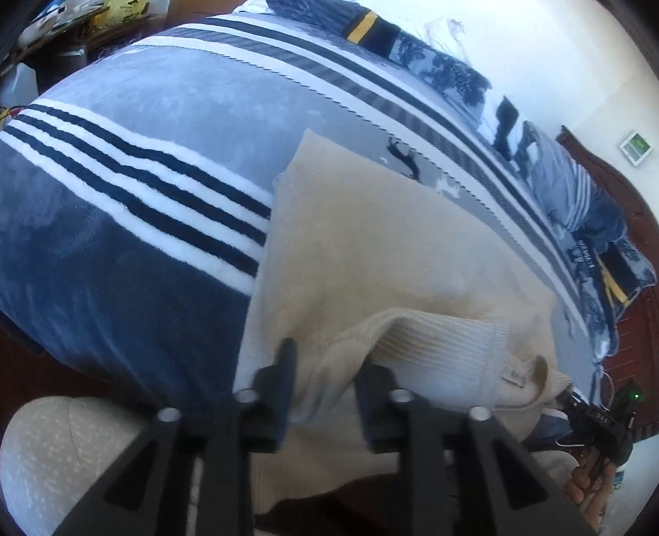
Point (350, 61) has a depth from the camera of 50.8 cm.
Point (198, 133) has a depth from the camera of 20.4 cm.
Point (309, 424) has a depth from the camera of 12.6 cm.
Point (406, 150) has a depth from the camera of 35.4 cm.
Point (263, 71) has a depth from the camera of 31.1 cm.
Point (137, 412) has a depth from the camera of 9.9 cm.
